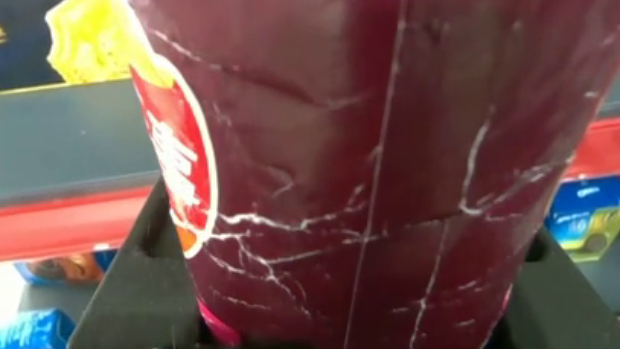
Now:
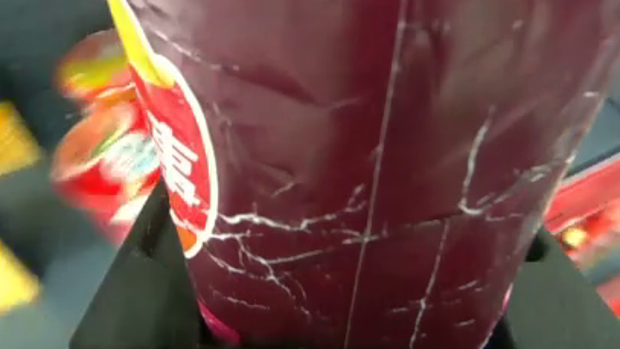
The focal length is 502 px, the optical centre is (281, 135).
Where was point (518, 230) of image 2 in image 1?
on the gripper
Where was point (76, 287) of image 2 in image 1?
hidden
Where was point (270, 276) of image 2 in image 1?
on the gripper
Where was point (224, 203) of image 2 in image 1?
on the gripper
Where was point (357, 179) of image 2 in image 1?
on the gripper
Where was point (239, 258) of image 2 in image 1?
on the gripper
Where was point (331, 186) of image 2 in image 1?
on the gripper
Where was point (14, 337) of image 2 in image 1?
[125, 100]
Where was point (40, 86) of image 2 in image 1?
out of view
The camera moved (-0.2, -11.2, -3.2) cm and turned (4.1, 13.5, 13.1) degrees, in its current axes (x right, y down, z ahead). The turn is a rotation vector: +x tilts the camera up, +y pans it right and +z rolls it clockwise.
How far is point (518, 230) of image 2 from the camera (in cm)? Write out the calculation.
Same point in image 1: it moves with the camera, so can't triangulate
Depth ~ 5.8 cm
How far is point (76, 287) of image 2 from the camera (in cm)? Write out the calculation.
Same point in image 1: hidden, so can't triangulate
Depth ~ 38.7 cm
